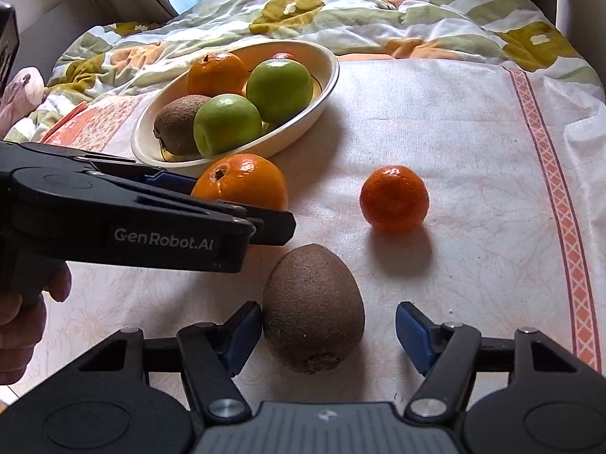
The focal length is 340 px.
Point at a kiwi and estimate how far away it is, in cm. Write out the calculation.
Location: (311, 300)
Edge pixels: (263, 319), (361, 298)
Size in pixels = √((361 - 263)² + (319 - 298)²) = 100 px
Actual size ≈ 4.4 cm
Depth = focal length · actual size / size in pixels = 340 · 4.4 / 100 = 15.0 cm
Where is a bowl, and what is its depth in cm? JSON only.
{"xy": [319, 61], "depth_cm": 30.1}
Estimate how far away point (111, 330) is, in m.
0.199
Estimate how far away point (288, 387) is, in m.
0.162
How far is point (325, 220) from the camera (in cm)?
22.2
